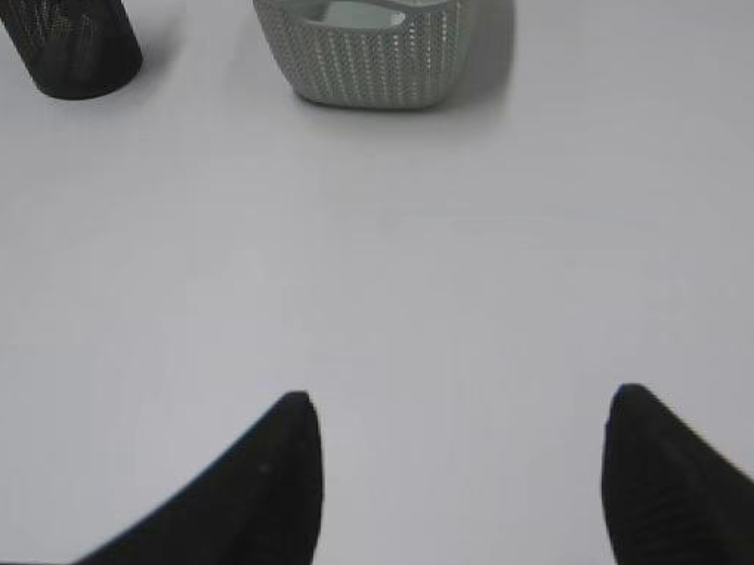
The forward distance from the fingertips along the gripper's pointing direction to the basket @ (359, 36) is 386 millimetres.
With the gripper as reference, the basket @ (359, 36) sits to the left.
